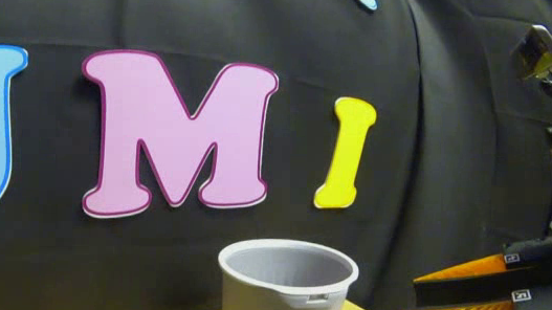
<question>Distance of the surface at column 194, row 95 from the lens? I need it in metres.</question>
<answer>0.477 m</answer>
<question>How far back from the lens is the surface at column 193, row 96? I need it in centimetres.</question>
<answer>47.6 cm</answer>
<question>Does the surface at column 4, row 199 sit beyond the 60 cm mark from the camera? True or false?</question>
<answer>false</answer>
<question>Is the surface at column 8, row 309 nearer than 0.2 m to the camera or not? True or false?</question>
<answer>false</answer>
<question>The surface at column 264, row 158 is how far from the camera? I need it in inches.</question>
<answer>22.7 in</answer>
